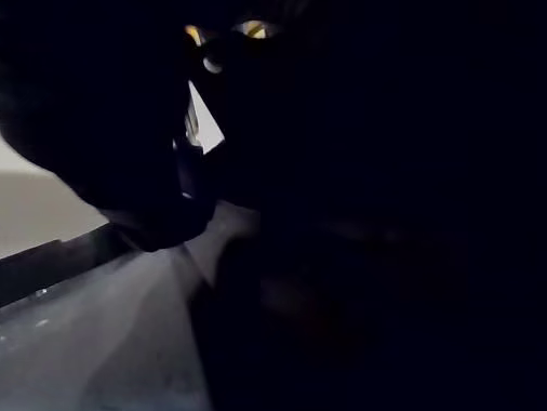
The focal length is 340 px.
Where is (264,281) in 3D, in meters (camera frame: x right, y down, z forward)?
(-0.003, 0.022, 0.096)

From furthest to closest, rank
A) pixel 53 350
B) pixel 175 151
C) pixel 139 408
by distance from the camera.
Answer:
pixel 53 350
pixel 139 408
pixel 175 151

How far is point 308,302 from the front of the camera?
8.5 centimetres

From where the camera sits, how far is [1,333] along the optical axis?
0.457 feet

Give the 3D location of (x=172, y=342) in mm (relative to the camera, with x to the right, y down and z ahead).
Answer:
(-36, 49, 117)

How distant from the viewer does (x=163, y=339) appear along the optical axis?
0.389 ft

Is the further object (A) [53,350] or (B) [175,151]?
(A) [53,350]

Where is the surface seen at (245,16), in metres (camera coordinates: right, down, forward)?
(-0.006, -0.040, 0.075)

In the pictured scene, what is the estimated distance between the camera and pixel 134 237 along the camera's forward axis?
8.2cm

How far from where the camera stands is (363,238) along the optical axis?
8.1 cm

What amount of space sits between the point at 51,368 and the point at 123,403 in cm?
4.3

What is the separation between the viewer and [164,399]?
10.2cm

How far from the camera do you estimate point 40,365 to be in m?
0.123

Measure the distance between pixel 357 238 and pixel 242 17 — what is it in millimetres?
55

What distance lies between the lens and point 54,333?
13.4cm

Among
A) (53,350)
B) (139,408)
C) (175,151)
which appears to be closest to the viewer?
(175,151)

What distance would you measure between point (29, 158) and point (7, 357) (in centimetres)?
11.7

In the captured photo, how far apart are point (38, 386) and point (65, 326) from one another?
2.6 cm

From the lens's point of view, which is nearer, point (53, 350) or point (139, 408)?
point (139, 408)

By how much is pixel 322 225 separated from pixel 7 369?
0.458ft

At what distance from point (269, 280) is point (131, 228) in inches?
1.60

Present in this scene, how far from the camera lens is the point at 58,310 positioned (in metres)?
0.145
